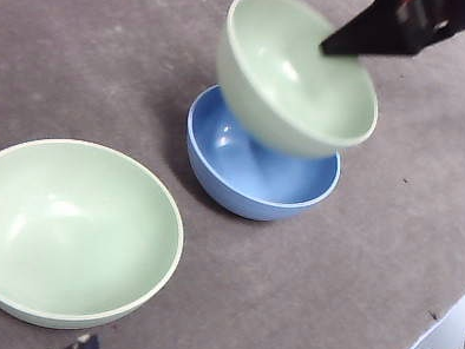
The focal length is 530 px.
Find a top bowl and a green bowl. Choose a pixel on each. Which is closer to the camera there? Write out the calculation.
Top bowl: at (308, 104), depth ≈ 47.7 cm
Green bowl: at (66, 231), depth ≈ 38.9 cm
Compare the depths: 38.9 < 47.7
Closer to the camera: green bowl
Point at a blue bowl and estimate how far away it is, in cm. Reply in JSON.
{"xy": [263, 184], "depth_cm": 49.8}
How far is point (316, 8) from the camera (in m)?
0.72
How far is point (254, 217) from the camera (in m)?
0.45
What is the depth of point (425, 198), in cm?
59.0
